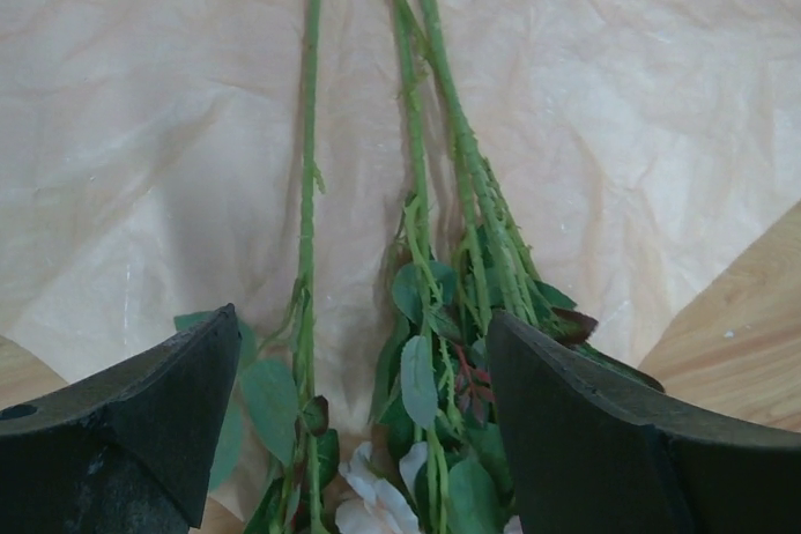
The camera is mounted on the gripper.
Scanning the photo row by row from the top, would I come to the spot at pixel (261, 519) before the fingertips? No
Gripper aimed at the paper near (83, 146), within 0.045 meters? No
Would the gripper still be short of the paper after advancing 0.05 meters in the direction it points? Yes
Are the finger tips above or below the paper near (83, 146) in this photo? Below
